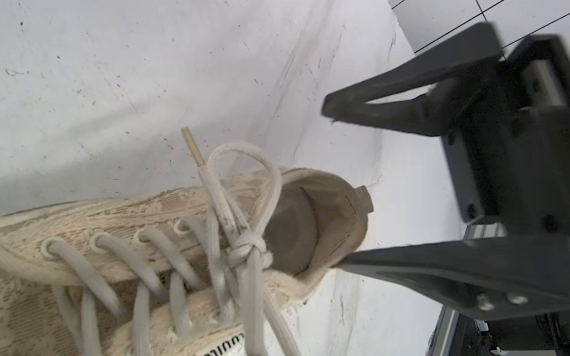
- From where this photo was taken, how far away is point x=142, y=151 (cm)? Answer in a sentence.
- It's 21.2 cm away.
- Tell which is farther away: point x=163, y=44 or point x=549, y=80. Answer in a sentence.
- Point x=163, y=44 is the farther one.
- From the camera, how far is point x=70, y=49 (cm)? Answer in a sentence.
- That's 19.6 cm.
